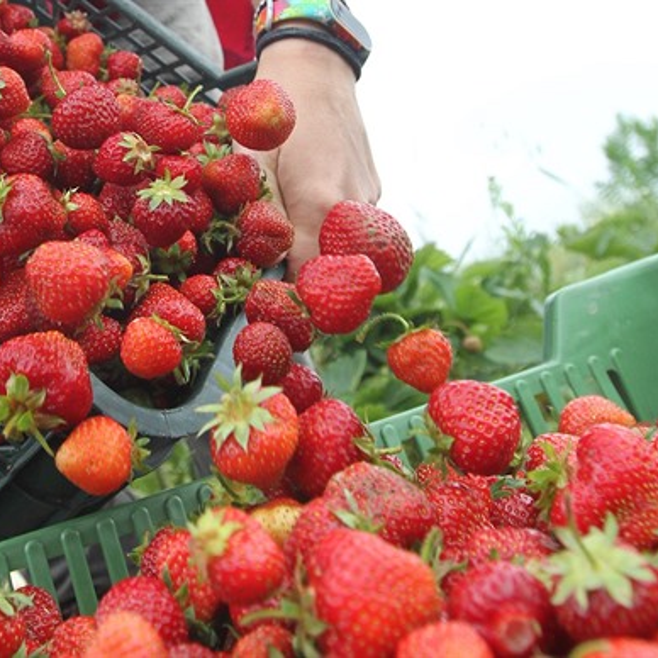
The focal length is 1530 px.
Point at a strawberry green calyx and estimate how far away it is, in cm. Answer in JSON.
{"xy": [596, 567], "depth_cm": 38.9}
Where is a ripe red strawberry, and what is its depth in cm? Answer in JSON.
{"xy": [616, 487], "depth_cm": 43.9}
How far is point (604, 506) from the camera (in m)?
0.439
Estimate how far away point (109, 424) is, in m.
0.485
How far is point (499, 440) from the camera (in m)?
0.481
